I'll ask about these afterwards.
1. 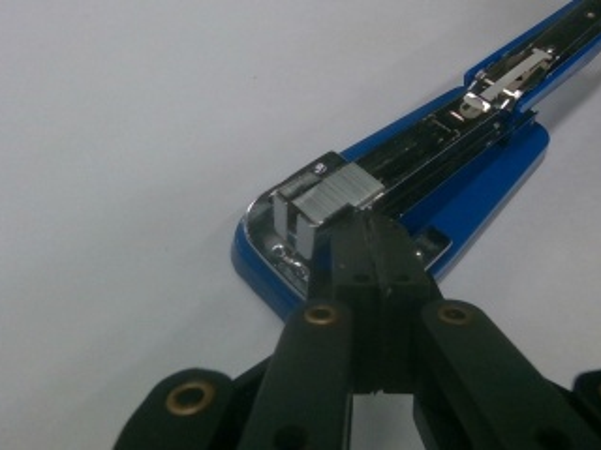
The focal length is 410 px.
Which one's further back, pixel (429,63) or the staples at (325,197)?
Pixel (429,63).

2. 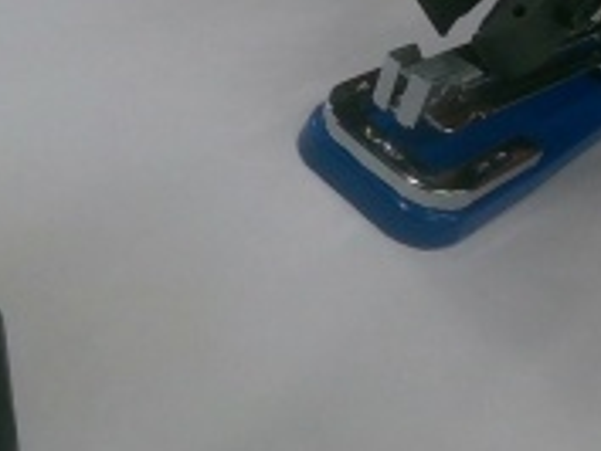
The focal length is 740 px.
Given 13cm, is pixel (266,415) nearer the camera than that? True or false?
False.

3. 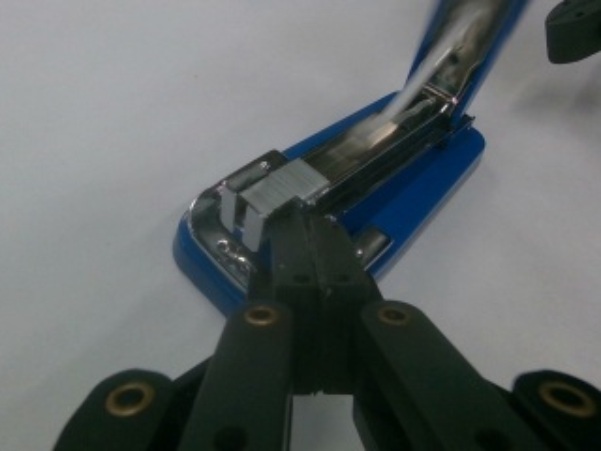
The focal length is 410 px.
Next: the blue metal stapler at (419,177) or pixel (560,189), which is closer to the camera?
The blue metal stapler at (419,177).

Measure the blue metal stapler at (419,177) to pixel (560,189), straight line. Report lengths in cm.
7.3cm.

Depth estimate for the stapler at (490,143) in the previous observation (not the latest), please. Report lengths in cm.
21.5cm.

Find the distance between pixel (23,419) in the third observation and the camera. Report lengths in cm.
9.4cm.

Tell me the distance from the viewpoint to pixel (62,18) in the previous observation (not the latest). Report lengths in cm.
24.8cm.

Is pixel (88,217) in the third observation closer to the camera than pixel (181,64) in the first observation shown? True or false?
True.

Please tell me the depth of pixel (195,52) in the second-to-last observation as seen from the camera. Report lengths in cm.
24.9cm.

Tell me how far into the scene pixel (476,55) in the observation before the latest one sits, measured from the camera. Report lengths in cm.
21.1cm.

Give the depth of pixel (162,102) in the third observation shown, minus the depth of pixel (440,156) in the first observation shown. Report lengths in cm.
5.0cm.

